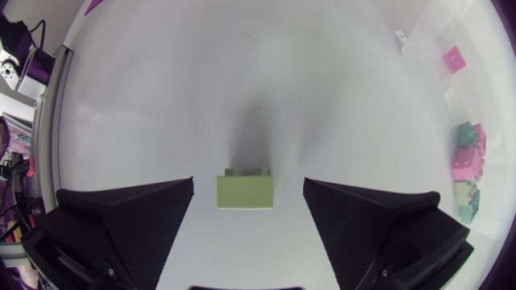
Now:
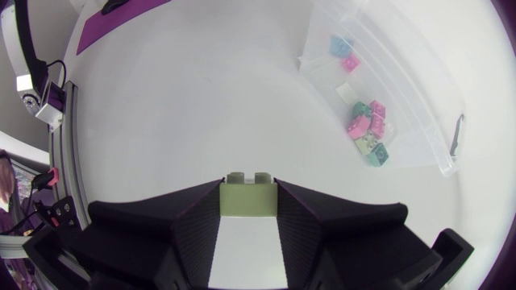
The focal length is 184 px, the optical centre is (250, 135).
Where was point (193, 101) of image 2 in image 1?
[215, 72]
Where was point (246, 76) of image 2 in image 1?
[320, 41]
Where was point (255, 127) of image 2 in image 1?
[335, 143]
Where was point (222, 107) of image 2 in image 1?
[272, 91]
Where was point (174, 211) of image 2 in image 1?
on the gripper
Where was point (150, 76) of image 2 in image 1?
[154, 32]
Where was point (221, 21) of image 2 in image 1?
out of view
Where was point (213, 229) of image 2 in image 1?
on the gripper
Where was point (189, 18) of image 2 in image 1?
out of view
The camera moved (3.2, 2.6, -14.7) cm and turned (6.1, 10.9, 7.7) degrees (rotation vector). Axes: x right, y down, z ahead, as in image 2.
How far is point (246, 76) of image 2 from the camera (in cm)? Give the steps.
Same point in image 1: (320, 41)
Lens distortion: too large to triangulate
Depth by eye ~ 31.1 cm
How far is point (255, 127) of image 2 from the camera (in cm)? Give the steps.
Same point in image 1: (335, 143)
Lens distortion: too large to triangulate
Depth by eye ~ 28.4 cm
